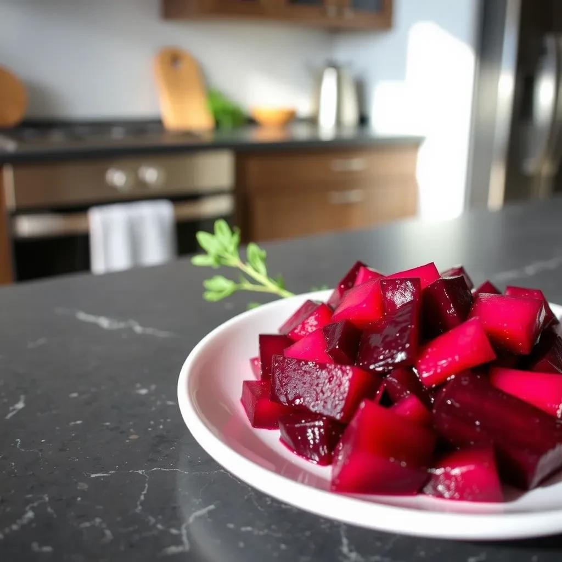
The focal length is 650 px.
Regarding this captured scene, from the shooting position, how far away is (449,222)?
1.57 meters

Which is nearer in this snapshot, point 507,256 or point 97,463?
point 97,463

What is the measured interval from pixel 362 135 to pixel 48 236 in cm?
152

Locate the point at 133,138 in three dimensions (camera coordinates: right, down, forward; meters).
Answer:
(-0.65, -0.63, 2.85)

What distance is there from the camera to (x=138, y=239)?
2438mm

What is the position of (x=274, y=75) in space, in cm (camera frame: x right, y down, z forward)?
(-4, -114, 360)

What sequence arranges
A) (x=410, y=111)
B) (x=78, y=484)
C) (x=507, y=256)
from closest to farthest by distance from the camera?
(x=78, y=484) → (x=507, y=256) → (x=410, y=111)

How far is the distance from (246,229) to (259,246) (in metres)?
1.53

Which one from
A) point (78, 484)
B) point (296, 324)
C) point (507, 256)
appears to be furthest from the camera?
point (507, 256)

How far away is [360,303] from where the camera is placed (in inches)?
22.0

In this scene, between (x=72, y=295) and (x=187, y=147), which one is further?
(x=187, y=147)

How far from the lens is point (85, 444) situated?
1.91 feet

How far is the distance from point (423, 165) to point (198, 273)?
96.8 inches

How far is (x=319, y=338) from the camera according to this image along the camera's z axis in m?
0.54

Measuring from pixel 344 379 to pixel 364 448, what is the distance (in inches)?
2.6

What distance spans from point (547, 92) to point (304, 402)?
2.93m

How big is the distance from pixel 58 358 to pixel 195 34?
9.26ft

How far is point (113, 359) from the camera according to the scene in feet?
2.56

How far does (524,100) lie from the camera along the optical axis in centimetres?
304

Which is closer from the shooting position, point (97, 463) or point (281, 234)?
point (97, 463)

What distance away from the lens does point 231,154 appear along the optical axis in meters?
2.66

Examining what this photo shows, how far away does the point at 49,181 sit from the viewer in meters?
2.29

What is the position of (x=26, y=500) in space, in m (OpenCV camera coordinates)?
(-0.19, 0.17, 0.50)
